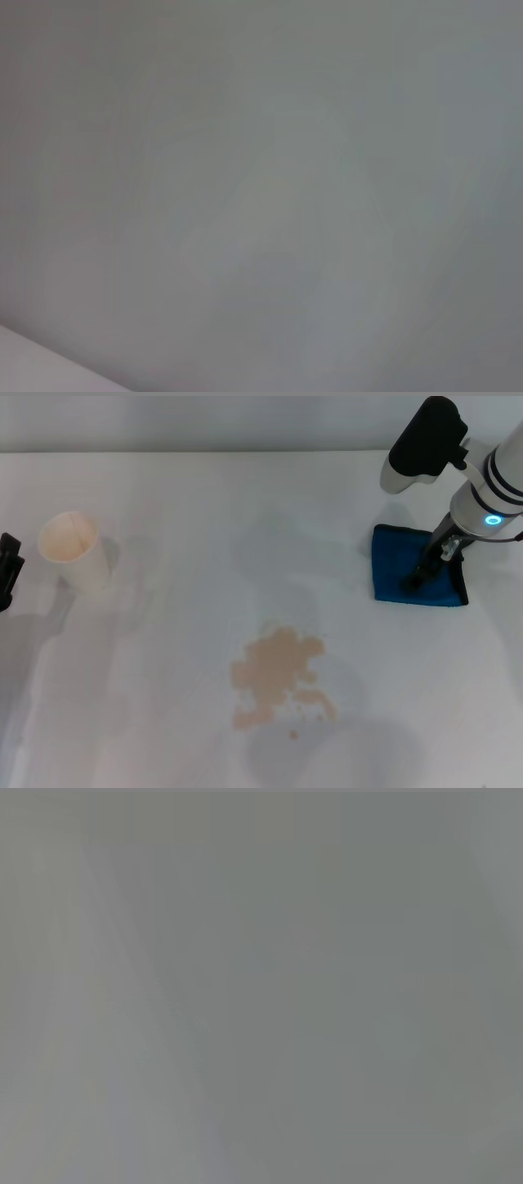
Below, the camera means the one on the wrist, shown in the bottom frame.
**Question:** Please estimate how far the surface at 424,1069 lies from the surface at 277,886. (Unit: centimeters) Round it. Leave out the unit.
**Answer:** 4

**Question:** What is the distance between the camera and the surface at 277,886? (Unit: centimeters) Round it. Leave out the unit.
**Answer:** 22

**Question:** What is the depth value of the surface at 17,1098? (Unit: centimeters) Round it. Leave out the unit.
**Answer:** 21

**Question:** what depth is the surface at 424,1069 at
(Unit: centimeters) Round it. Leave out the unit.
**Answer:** 21

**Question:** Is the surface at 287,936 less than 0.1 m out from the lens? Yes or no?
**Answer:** no

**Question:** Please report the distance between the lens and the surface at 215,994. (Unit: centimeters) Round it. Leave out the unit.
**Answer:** 21

